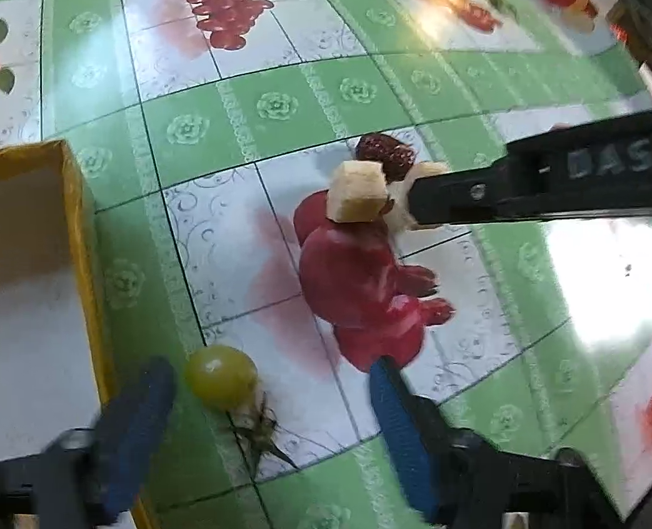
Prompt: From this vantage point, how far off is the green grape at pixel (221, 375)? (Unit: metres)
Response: Approx. 0.129 m

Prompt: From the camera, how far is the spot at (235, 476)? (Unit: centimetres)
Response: Approx. 13.4 cm

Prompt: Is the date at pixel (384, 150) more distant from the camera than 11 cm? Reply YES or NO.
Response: YES

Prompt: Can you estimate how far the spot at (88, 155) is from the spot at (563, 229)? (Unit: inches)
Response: Approx. 10.9 in

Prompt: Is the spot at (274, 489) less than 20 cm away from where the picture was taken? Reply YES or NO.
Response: YES

